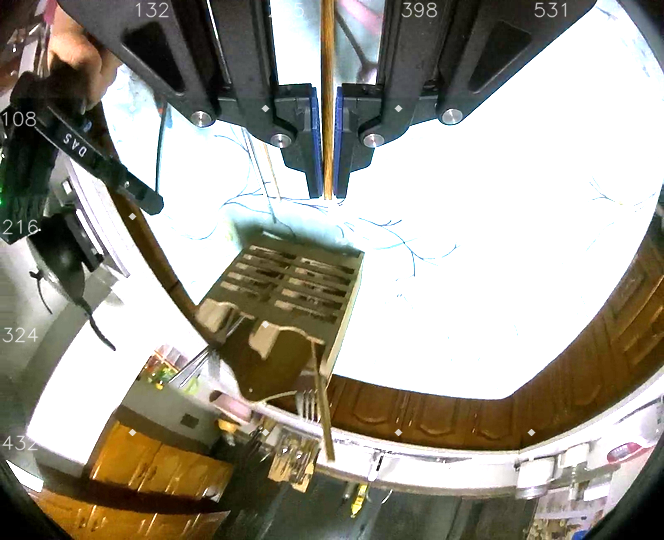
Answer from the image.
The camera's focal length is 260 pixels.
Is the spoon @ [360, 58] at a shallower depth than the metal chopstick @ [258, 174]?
Yes.

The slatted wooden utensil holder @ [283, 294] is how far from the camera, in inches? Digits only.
9.9

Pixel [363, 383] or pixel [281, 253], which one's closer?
pixel [281, 253]

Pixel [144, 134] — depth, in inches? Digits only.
11.0

